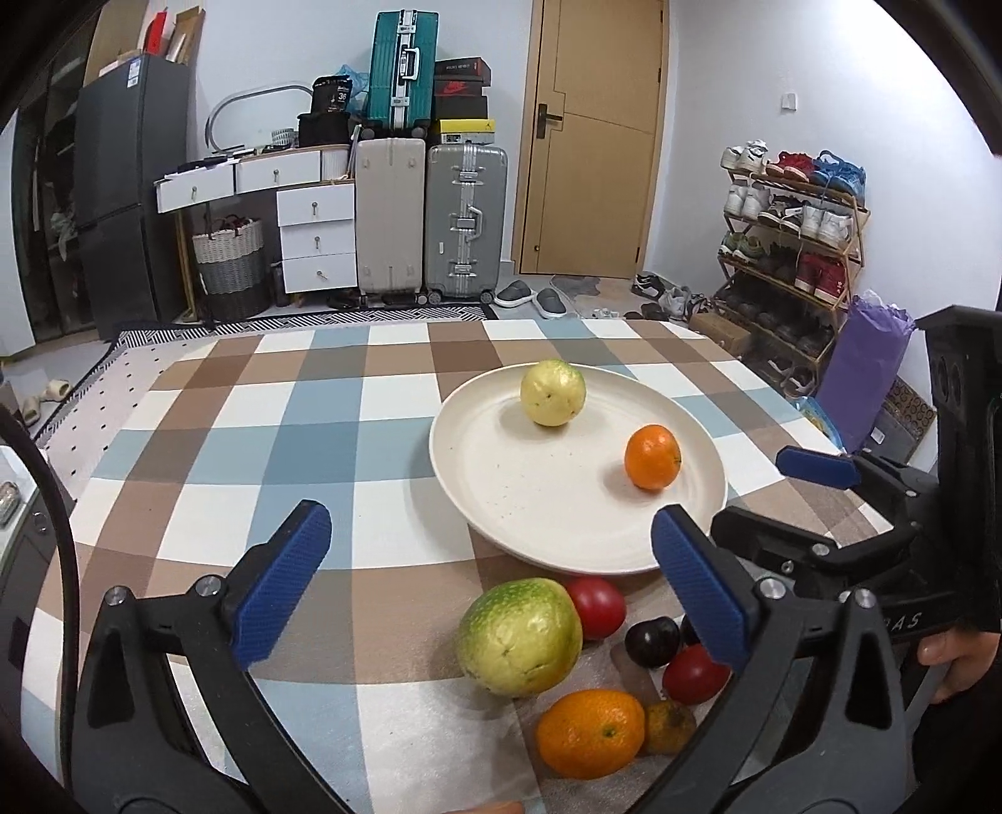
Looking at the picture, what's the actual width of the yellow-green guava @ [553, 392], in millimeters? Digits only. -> 50
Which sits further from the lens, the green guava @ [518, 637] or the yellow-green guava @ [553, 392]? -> yellow-green guava
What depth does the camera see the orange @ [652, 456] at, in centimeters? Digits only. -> 23.7
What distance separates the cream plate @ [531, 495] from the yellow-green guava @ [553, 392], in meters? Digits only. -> 0.077
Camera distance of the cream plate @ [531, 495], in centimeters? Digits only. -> 24.3
